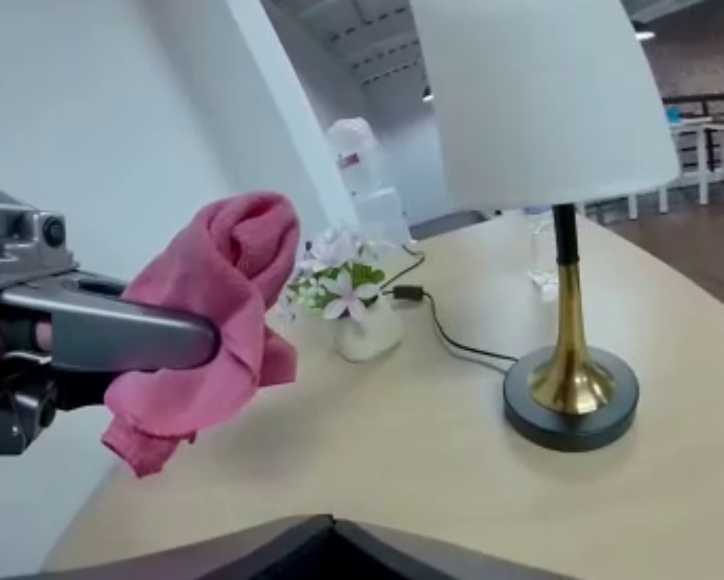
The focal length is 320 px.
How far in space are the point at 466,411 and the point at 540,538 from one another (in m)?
0.154

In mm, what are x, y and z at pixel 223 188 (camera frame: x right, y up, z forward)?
(-504, 395, 1136)

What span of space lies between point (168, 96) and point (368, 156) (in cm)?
122.3

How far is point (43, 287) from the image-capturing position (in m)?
0.111

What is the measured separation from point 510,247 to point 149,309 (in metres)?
0.722

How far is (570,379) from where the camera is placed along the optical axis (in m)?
0.249

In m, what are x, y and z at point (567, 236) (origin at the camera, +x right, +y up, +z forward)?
(0.149, 0.043, 0.217)

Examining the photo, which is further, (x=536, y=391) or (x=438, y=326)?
(x=438, y=326)

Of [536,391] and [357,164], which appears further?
[357,164]

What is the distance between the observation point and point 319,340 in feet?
1.986

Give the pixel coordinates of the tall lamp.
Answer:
(538, 52)

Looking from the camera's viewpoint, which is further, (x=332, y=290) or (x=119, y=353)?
(x=332, y=290)

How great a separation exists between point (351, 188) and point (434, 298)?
158.1 centimetres

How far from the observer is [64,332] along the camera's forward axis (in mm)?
104

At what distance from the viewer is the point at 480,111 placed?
16.7 cm

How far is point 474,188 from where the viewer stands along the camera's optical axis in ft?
0.606

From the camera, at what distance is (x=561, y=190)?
14.8cm

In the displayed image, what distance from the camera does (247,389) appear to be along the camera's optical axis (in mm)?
134
